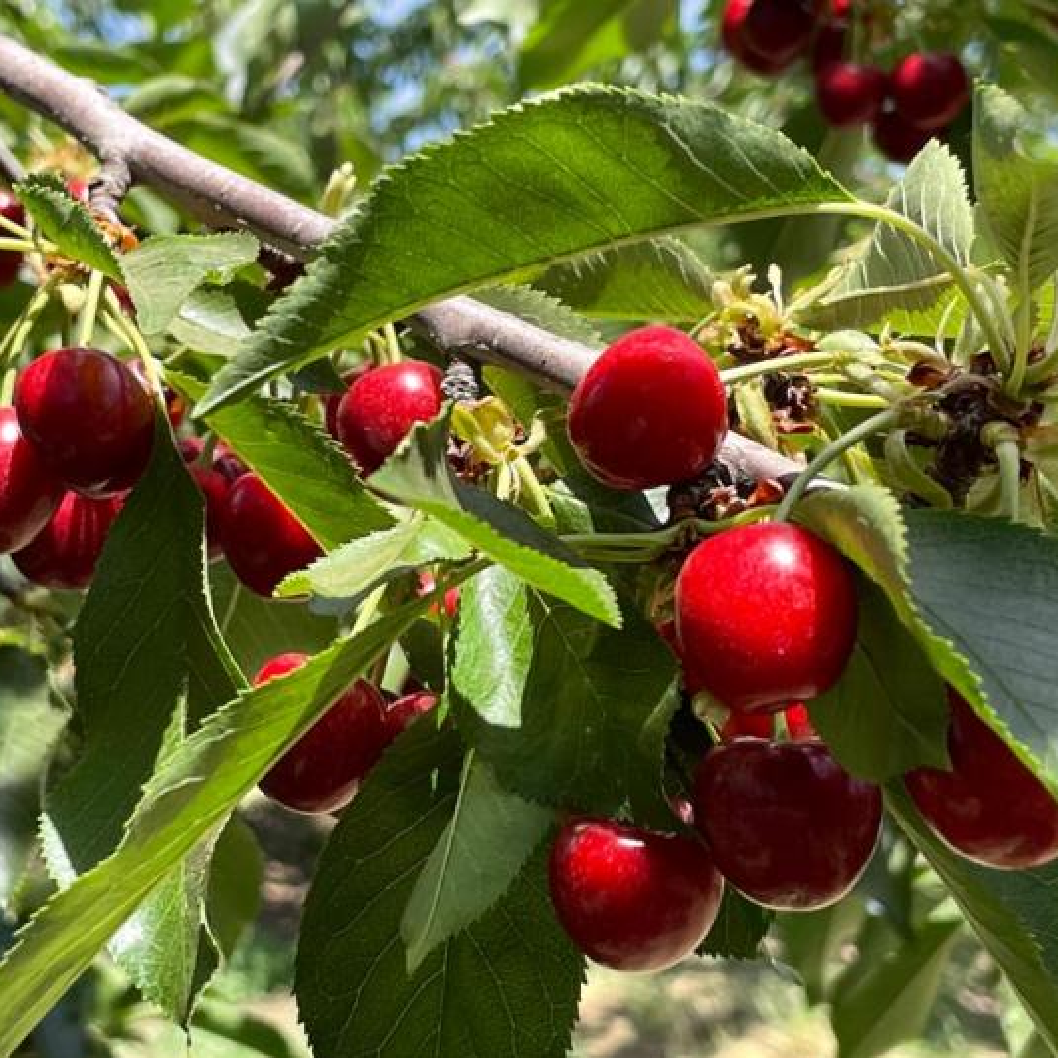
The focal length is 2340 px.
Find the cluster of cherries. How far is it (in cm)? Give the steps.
Pixel: (760, 675)
Edges: (647, 329), (814, 907)
Size in the image = √((814 − 647)² + (907 − 329)²) = 602 px
Actual size ≈ 8.4 cm
Depth = focal length × actual size / size in the image = 2340 × 8.4 / 602 = 32.7 cm
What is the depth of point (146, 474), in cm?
38.4
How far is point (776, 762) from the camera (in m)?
0.330
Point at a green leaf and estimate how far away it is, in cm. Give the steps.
Pixel: (535, 187)
Edges: (195, 408), (762, 128)
Size in the image = √((762 − 195)² + (408 − 128)²) = 632 px
Actual size ≈ 8.6 cm
Depth = focal length × actual size / size in the image = 2340 × 8.6 / 632 = 31.8 cm
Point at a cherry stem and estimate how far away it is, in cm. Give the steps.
Pixel: (834, 456)
Edges: (776, 508), (899, 406)
Size in the image = √((899 − 776)² + (508 − 406)²) = 160 px
Actual size ≈ 2.2 cm
Depth = focal length × actual size / size in the image = 2340 × 2.2 / 160 = 32.2 cm
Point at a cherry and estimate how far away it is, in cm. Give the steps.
Pixel: (764, 615)
Edges: (746, 710), (784, 524)
Size in the image = √((784 − 746)² + (710 − 524)²) = 190 px
Actual size ≈ 2.5 cm
Depth = focal length × actual size / size in the image = 2340 × 2.5 / 190 = 30.8 cm
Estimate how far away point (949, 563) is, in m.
0.300
